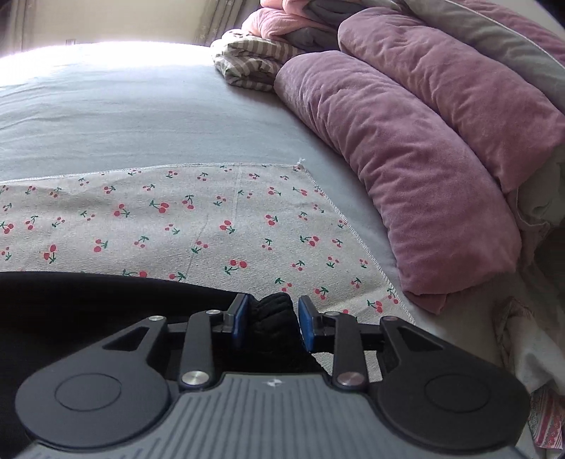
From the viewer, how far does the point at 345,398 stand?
0.162 feet

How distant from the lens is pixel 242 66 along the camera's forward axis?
470 mm

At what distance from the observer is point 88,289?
11.4 cm

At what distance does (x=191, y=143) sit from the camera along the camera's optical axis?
0.969 feet

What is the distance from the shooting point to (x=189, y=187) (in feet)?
0.792

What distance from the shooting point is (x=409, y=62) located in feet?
0.895

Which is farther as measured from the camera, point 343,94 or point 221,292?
point 343,94

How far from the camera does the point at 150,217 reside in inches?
7.97

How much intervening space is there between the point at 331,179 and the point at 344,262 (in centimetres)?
14.2

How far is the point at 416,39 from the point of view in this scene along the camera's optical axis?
0.879 feet

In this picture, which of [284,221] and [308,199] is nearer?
[284,221]

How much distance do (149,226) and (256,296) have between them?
0.102 m

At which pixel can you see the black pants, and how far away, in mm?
(274, 311), 144 mm

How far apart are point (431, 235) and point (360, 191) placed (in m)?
0.137

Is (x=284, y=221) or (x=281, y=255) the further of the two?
(x=284, y=221)

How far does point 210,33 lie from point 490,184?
191.7 cm

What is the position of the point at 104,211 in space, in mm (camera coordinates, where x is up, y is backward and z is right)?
(25, -189, -144)

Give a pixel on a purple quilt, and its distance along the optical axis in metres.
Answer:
(424,159), 0.238 metres

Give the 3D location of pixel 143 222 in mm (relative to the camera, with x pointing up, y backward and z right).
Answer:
(15, -197, -106)
